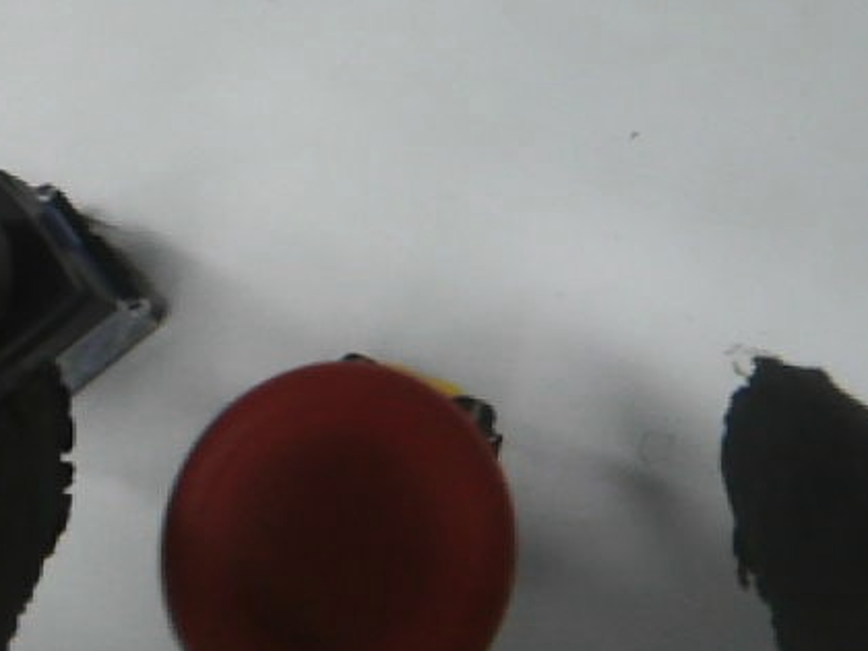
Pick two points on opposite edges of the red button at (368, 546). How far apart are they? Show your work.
Real size ≈ 3.9 cm
Edges: (162, 546), (515, 546)
Apparent size = 515 − 162 = 353 px
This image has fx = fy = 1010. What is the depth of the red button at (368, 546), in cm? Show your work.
Distance from the camera = focal length × real size ÷ apparent size = 1010 × 3.9 ÷ 353 = 11.2 cm
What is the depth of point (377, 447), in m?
0.112
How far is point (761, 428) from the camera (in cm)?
10.6
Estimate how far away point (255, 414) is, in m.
0.115
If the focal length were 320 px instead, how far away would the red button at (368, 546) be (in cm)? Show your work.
Distance from the camera = focal length × real size ÷ apparent size = 320 × 3.9 ÷ 353 = 3.5 cm
